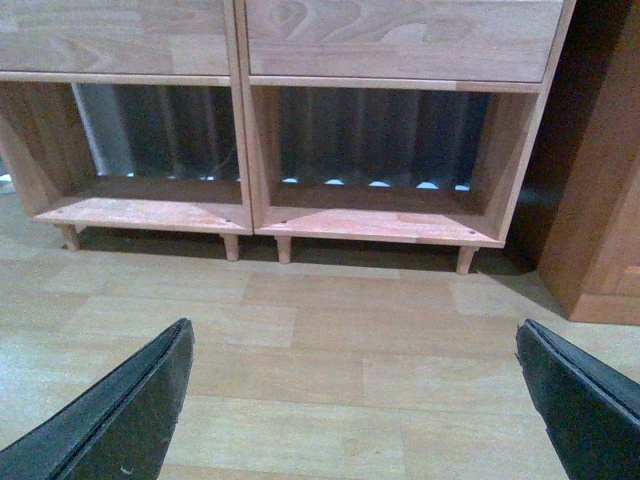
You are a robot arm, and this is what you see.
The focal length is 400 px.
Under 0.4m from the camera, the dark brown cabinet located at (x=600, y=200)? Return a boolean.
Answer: False
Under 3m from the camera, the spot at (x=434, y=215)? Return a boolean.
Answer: True
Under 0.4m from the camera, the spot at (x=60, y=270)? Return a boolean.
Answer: False
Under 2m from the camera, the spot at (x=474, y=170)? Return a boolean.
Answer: True
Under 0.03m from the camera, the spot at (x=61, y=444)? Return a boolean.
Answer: False
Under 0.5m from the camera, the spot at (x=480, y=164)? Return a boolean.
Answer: False
